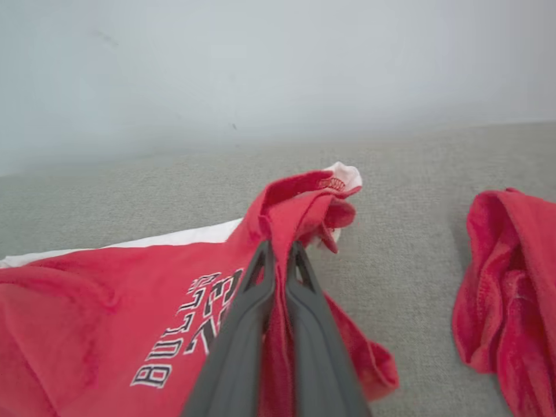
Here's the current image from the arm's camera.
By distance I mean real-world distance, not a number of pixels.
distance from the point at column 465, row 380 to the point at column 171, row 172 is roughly 31.6 cm
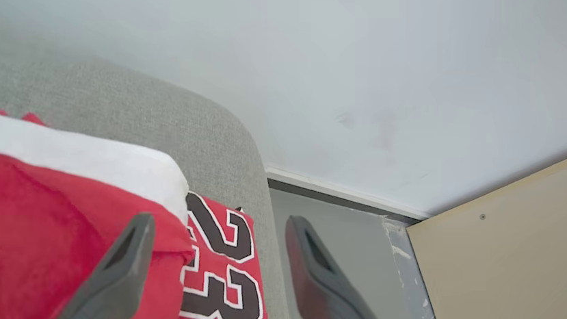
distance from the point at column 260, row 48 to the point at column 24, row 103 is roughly 30.6 cm
